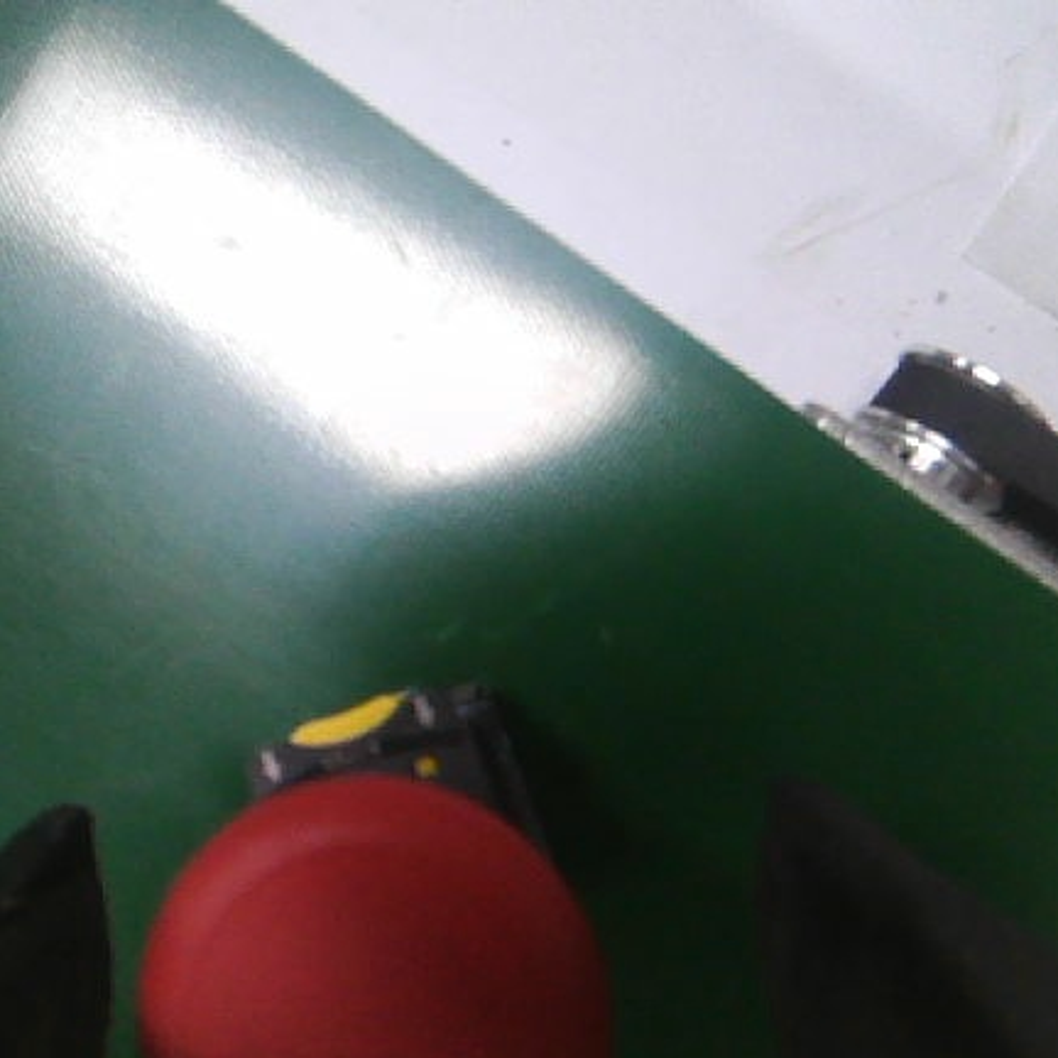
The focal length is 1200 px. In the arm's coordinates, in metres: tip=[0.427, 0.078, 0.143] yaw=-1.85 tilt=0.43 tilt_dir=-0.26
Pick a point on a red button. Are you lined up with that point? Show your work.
Red button: pixel (378, 993)
Spot straight below the gripper: (450, 890)
Error right in the image ≈ -0.006 m
Error up in the image ≈ -0.005 m
Image right, in the arm's axes = (cos(yaw), sin(yaw)) = (cos(-1.85), sin(-1.85)) = (-0.276, -0.961)
Image up, in the arm's axes = (-sin(yaw), cos(yaw)) = (0.961, -0.276)
Move = error right × image right + error up × image up = -0.006 × (-0.276, -0.961) + (-0.005) × (0.961, -0.276) = (-0.003, 0.007) m
Target = tip + move = (0.427, 0.078) + (-0.003, 0.007) = (0.424, 0.085) m
Length of the move = √((-0.003)² + 0.007²) = 0.008 m
Lined up (within 0.02 m)? 0.008 < 0.02, so yes
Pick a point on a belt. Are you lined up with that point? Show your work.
Belt: pixel (15, 442)
Spot straight below the gripper: (450, 890)
Error right in the image ≈ -0.060 m
Error up in the image ≈ 0.054 m
Image right, in the arm's axes = (cos(yaw), sin(yaw)) = (cos(-1.85), sin(-1.85)) = (-0.276, -0.961)
Image up, in the arm's axes = (-sin(yaw), cos(yaw)) = (0.961, -0.276)
Move = error right × image right + error up × image up = -0.060 × (-0.276, -0.961) + 0.054 × (0.961, -0.276) = (0.068, 0.043) m
Target = tip + move = (0.427, 0.078) + (0.068, 0.043) = (0.495, 0.121) m
Length of the move = √(0.068² + 0.043²) = 0.080 m
Lined up (within 0.02 m)? 0.080 ≥ 0.02, so no
